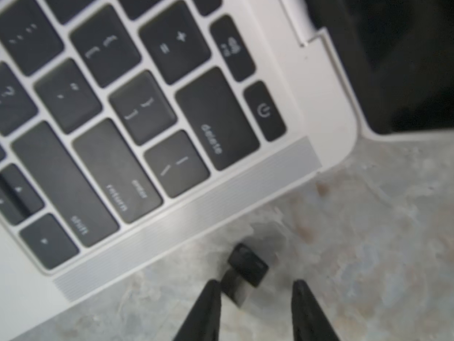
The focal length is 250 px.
In gripper coordinates, how is the wireless mouse receiver at <246, 268> offset from the fingertips?
6 millimeters to the left, 6 millimeters up, 6 millimeters forward

